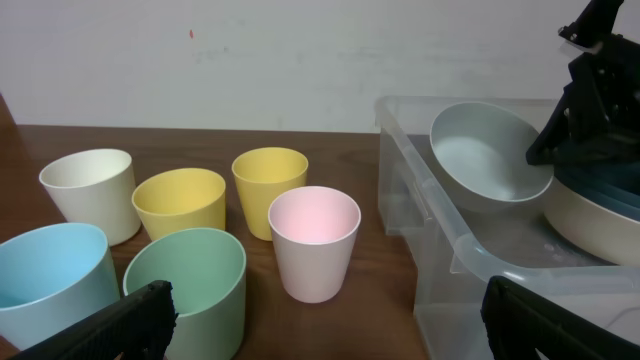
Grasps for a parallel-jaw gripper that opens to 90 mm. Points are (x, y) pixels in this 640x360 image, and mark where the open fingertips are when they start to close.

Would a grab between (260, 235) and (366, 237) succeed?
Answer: Yes

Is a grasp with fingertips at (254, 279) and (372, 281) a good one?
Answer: No

